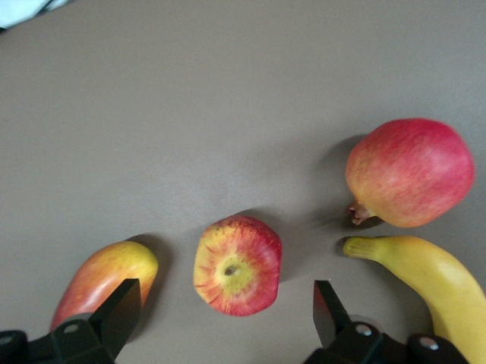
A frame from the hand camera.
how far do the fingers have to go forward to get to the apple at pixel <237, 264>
3.8 centimeters
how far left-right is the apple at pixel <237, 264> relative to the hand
Right by 0.5 centimeters
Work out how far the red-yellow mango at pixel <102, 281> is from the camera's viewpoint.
22.9 centimeters
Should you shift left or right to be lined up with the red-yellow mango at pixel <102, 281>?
Left
